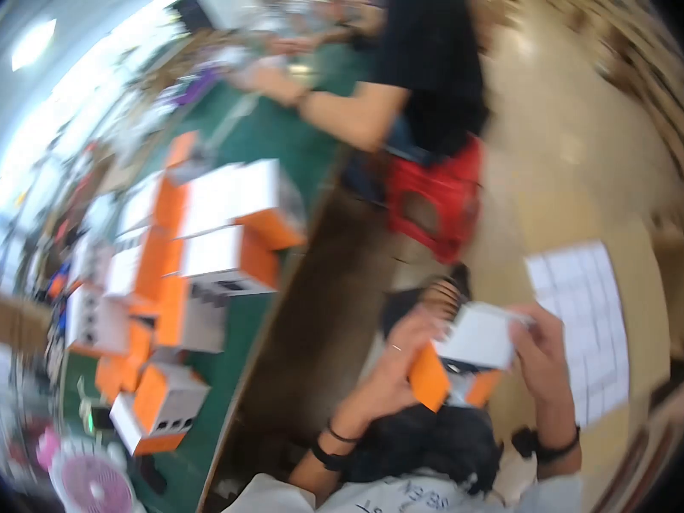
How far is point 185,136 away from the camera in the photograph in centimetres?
51.3

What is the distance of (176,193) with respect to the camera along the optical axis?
0.397 meters

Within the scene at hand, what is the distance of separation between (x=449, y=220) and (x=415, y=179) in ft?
0.727

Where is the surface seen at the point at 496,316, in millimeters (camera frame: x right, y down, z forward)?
(158, 62, 232)

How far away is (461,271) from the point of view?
1.042 m

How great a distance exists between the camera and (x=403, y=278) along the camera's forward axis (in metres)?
1.112

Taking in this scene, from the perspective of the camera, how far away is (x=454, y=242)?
3.352ft

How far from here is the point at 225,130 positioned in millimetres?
631

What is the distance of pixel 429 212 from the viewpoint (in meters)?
0.932

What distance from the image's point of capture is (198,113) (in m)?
0.858

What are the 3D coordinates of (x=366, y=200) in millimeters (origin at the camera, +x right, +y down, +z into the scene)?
(114, -262, 1213)

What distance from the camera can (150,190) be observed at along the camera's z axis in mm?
368

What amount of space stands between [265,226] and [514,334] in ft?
1.143

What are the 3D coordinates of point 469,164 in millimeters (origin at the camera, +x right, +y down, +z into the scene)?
(388, -272, 689)
